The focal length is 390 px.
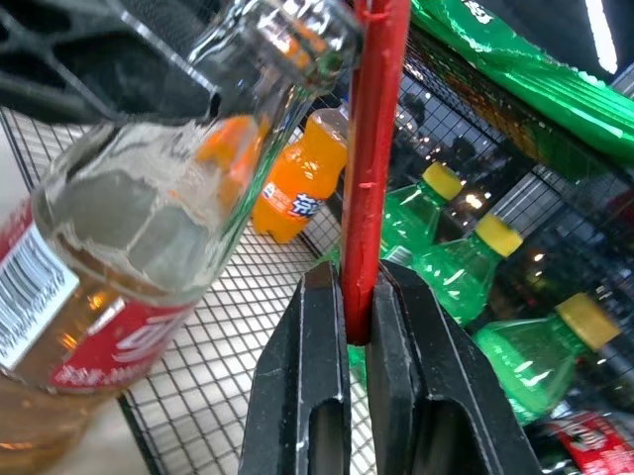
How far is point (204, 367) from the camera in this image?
22.5 cm

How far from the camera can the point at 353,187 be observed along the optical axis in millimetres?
75

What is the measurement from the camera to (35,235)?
92 mm

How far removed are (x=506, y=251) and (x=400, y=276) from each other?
8.06 inches

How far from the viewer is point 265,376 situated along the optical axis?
6.3cm

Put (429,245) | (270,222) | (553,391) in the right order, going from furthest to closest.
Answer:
1. (270,222)
2. (429,245)
3. (553,391)

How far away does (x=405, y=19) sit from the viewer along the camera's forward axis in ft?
0.218

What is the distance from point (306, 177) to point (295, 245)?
92 mm

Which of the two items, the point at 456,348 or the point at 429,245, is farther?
the point at 429,245

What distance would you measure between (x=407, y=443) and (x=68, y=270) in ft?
0.273

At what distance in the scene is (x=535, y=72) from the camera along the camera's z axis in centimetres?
13.4

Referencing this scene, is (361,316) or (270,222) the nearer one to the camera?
(361,316)

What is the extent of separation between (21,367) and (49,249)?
3.4 cm

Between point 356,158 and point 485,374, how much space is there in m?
0.043

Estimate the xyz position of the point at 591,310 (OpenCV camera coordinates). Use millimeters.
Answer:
(159, 43, 219)

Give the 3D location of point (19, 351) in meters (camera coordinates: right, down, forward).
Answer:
(-0.075, 0.030, 0.097)

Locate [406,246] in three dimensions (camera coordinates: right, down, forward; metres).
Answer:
(0.070, 0.009, 0.291)

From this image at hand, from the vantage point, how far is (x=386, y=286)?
81mm

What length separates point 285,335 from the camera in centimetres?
6.9

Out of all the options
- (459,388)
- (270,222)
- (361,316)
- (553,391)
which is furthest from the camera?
(270,222)

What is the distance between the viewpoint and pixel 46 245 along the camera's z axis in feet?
0.301

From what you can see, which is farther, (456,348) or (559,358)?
(559,358)

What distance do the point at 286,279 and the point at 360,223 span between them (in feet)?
0.926
